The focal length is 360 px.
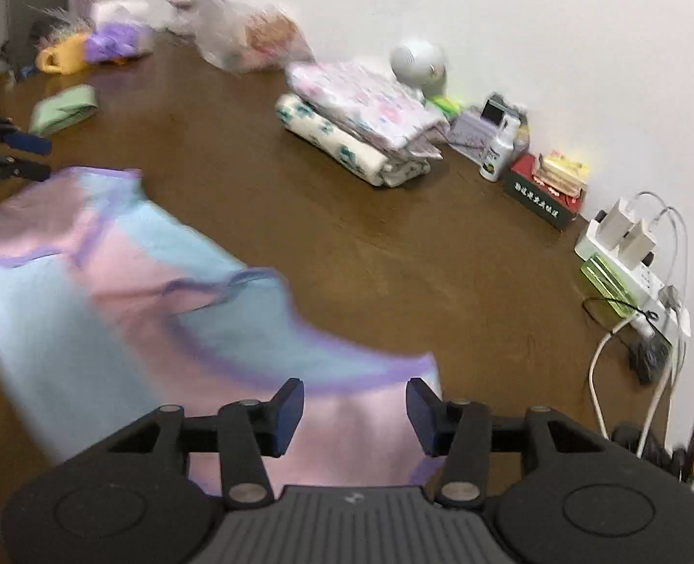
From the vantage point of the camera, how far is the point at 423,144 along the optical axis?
0.36 m

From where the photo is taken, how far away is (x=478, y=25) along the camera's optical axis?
427 mm

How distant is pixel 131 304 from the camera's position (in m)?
0.26

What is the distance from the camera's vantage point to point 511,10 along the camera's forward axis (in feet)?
1.24

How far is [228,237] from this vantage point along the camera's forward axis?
1.050ft

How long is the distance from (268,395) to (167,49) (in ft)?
2.72

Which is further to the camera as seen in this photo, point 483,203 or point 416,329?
point 483,203

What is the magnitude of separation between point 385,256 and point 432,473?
19.8 centimetres

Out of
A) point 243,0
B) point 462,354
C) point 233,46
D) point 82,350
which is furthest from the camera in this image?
point 243,0

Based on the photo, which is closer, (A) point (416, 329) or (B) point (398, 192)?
(A) point (416, 329)

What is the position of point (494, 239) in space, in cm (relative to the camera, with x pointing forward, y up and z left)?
(38.9, 5.1, -16.9)

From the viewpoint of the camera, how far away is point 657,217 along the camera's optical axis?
1.248 feet

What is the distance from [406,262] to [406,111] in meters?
0.16

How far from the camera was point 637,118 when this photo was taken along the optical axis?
34.1 centimetres

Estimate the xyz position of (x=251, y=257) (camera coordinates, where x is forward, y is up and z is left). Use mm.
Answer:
(310, 22, 84)

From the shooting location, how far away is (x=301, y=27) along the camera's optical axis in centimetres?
63.2

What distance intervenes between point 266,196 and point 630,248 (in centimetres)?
45.0

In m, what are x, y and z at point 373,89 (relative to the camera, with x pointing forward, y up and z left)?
(0.361, 0.215, -0.027)

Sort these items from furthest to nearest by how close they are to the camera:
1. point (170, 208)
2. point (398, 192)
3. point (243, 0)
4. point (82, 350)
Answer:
1. point (243, 0)
2. point (398, 192)
3. point (170, 208)
4. point (82, 350)

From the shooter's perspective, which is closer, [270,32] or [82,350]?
[82,350]

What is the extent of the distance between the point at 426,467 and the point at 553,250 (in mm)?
321

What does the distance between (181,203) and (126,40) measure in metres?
0.56

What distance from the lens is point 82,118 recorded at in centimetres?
41.8
